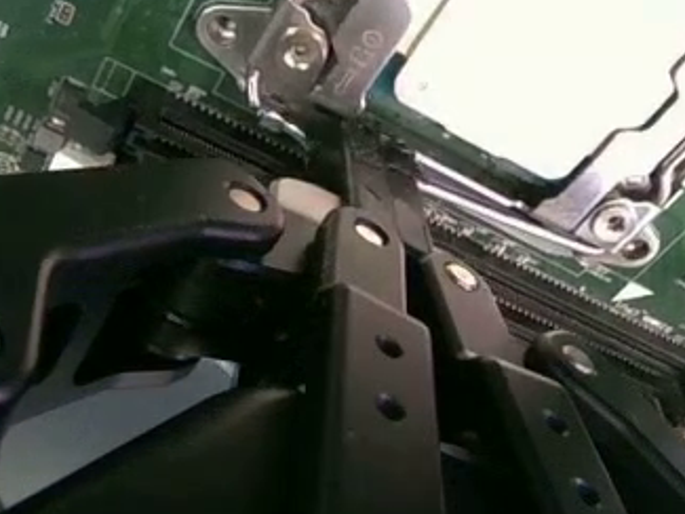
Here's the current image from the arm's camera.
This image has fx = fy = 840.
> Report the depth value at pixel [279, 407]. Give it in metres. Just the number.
0.086
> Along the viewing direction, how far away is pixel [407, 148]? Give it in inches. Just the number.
6.1
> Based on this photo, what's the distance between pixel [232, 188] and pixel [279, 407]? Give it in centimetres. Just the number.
3.7
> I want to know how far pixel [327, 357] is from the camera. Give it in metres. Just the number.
0.087
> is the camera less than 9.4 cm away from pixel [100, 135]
Nope.
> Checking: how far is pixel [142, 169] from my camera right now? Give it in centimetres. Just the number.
10.3
